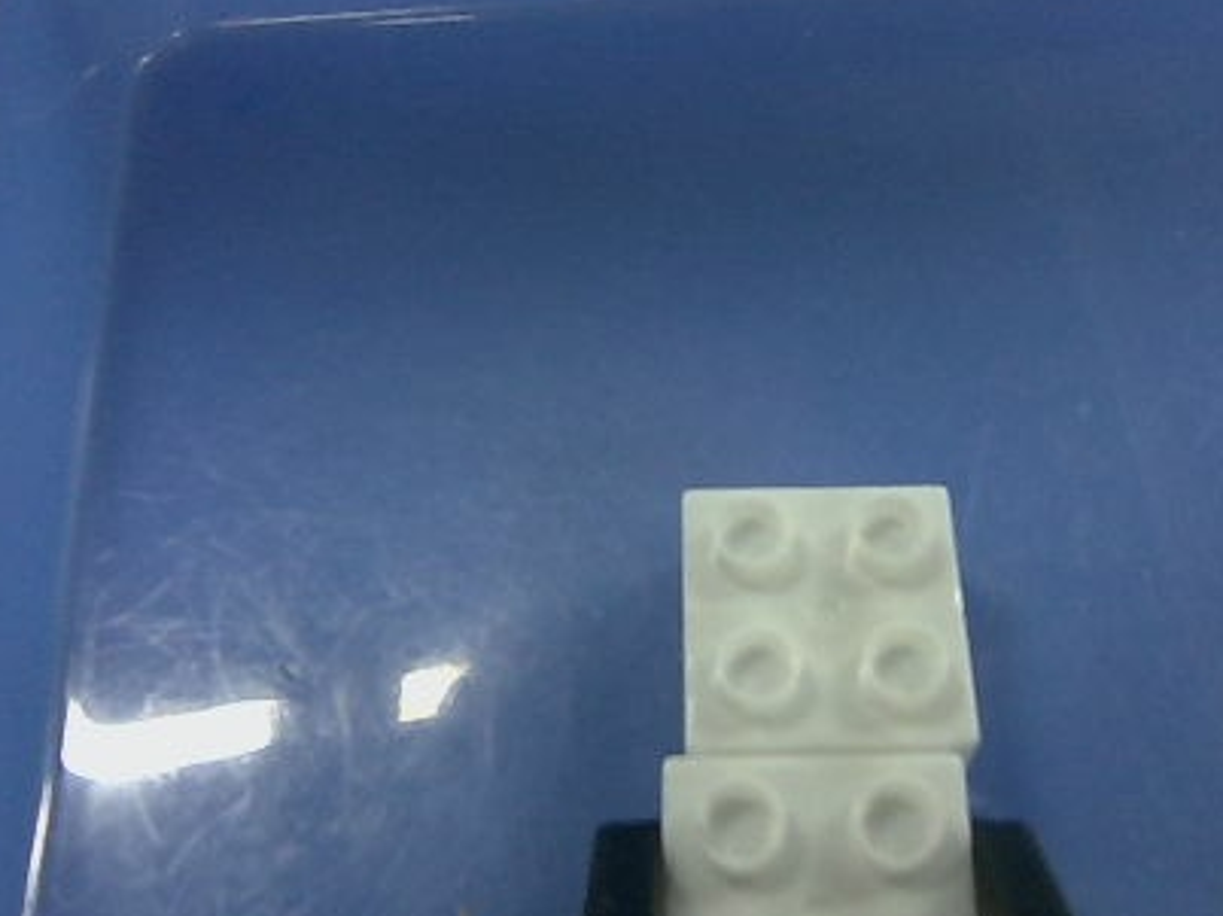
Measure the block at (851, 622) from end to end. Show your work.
Physical size ≈ 3.1 cm
Edge pixels: (687, 625), (964, 621)
Size in pixels = √((964 − 687)² + (625 − 621)²) = 277 px
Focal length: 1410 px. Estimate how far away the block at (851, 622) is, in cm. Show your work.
Depth = focal length × physical size / size in pixels = 1410 × 3.1 / 277 = 15.8 cm
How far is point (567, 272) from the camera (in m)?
0.21
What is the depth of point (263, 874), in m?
0.16
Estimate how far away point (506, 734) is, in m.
0.17
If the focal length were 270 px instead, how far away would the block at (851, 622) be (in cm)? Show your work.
Depth = focal length × physical size / size in pixels = 270 × 3.1 / 277 = 3.0 cm
